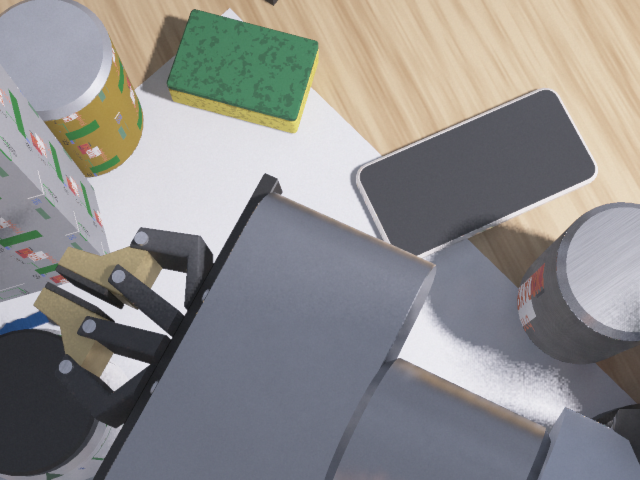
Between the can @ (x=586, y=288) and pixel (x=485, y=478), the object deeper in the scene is the can @ (x=586, y=288).
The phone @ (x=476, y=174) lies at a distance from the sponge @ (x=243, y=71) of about 16 cm.
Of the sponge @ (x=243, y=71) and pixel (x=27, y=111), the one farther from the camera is the sponge @ (x=243, y=71).
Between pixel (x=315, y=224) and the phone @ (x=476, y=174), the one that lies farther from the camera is the phone @ (x=476, y=174).
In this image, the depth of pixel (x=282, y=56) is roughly 62 cm.
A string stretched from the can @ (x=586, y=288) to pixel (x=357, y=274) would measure 22 cm.
